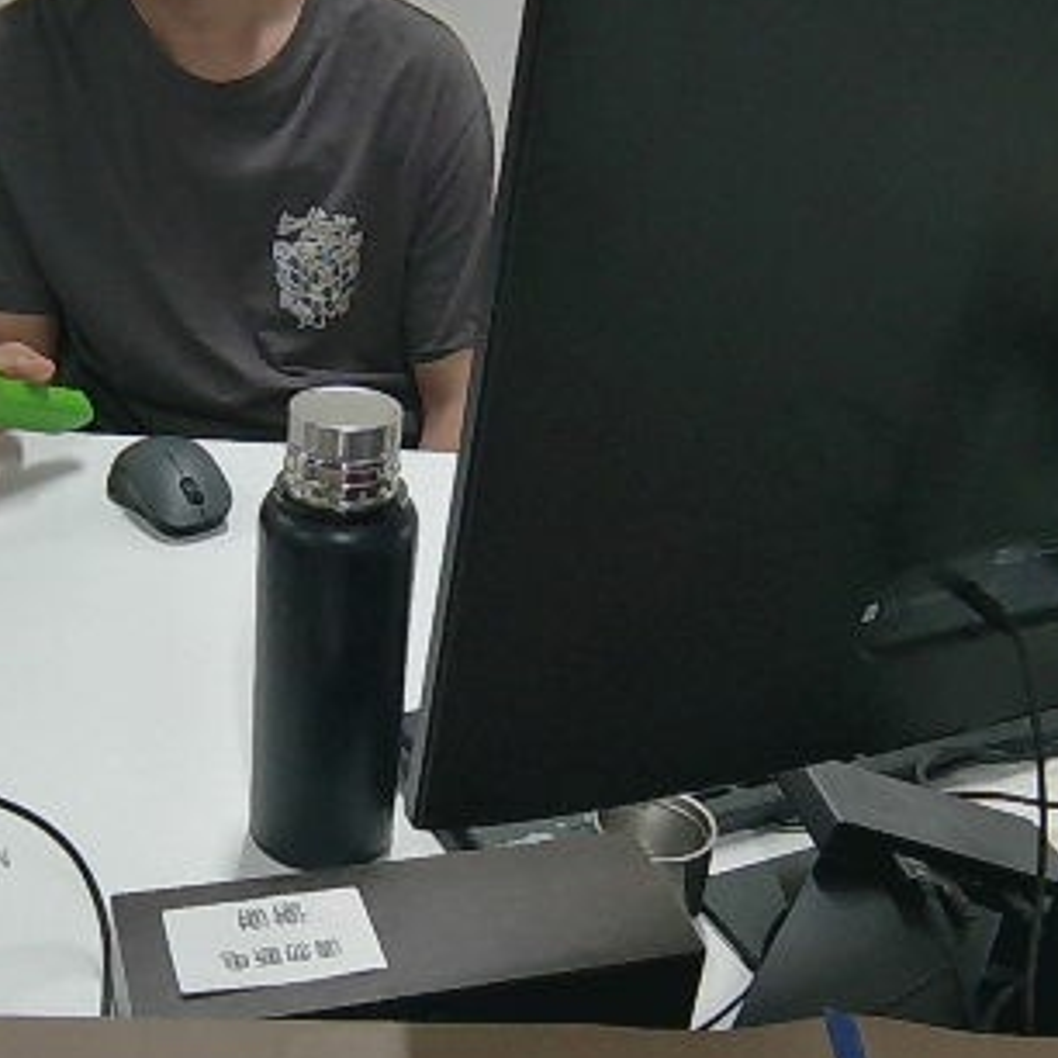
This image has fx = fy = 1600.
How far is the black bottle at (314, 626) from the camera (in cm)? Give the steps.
Physical size ≈ 6.6 cm
Opposite edges: (259, 624), (407, 631)
Size in pixels = sqrt((407 - 259)^2 + (631 - 624)^2) = 148 px
Depth = focal length * physical size / size in pixels = 1600 * 6.6 / 148 = 71.4 cm
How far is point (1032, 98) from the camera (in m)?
0.496
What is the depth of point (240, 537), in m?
1.045
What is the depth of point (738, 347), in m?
0.501
